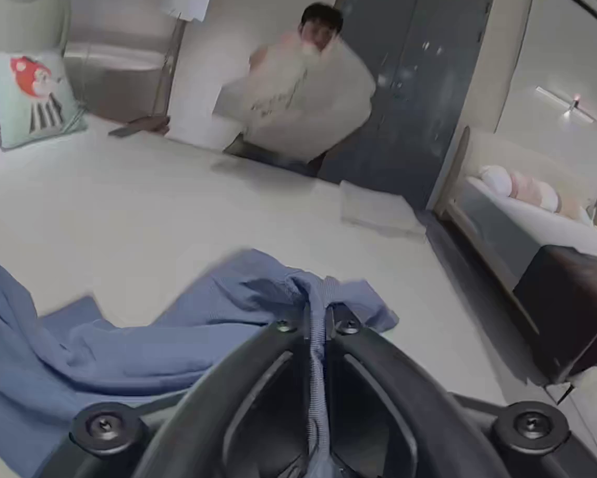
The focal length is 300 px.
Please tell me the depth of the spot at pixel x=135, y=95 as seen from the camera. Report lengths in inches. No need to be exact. The spot at pixel x=135, y=95 sits about 79 in away.
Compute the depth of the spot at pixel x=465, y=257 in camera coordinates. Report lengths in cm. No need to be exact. Close to 208 cm.
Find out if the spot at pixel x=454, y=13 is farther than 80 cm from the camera Yes.
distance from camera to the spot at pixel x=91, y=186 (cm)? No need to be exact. Depth: 69 cm.
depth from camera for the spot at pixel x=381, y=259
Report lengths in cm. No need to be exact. Its depth is about 77 cm.
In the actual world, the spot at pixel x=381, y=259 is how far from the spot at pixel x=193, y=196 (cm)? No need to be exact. About 55 cm.
